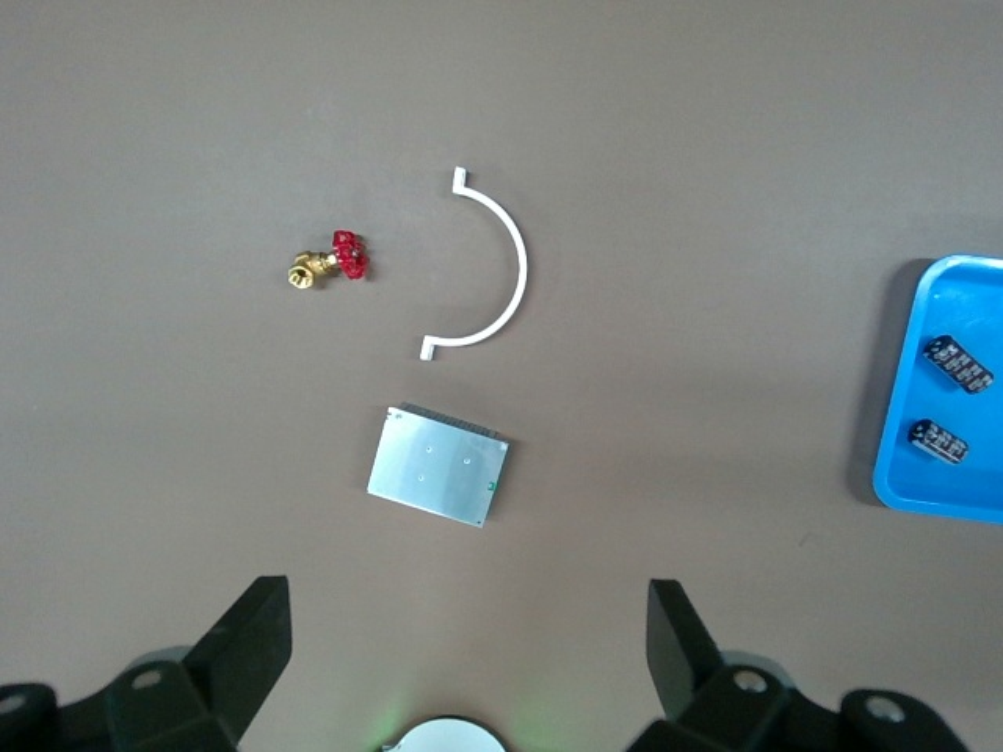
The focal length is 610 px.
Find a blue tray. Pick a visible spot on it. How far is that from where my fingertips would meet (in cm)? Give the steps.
Where the fingertips would meet: pixel (468, 612), depth ≈ 16.4 cm
Blue tray: pixel (959, 293), depth ≈ 61.0 cm
Forward = object depth - fingertip depth = 61.0 - 16.4 = 44.6 cm
Right of the fingertips ≈ 47.0 cm
Down from the fingertips ≈ -15.3 cm
Distance = sqrt(forward^2 + right^2 + down^2) = sqrt(44.6^2 + 47.0^2 + (-15.3)^2) = 66.6 cm
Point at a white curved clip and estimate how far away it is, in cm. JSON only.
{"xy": [461, 188], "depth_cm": 60.9}
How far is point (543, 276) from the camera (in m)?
0.637
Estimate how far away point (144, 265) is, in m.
0.660
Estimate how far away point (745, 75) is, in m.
0.594
